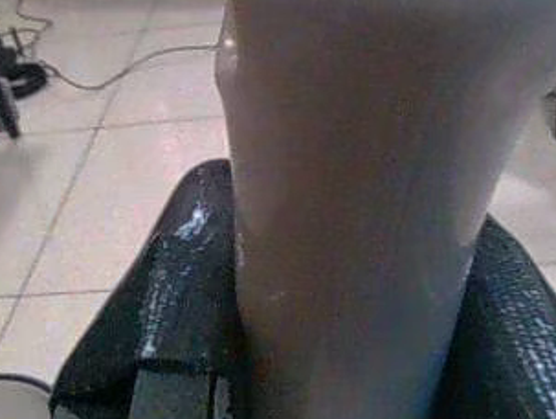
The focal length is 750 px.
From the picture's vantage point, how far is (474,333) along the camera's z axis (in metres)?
0.070

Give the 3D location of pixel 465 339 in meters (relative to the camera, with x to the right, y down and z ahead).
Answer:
(0.017, 0.012, 0.071)

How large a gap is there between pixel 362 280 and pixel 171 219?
1.16 inches

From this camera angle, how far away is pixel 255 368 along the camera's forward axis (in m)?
0.070

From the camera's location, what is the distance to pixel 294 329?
0.064 meters

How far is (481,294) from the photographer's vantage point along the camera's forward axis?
73mm

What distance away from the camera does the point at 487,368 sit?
0.221ft

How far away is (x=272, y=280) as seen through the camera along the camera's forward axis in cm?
6.2

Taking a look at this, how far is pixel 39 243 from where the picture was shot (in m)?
1.298

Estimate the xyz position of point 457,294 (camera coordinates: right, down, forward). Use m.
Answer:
(0.015, 0.007, 0.065)

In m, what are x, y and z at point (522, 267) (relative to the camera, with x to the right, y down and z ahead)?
(0.024, 0.006, 0.075)

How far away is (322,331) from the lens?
0.063 metres

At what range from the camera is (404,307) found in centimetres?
6.1
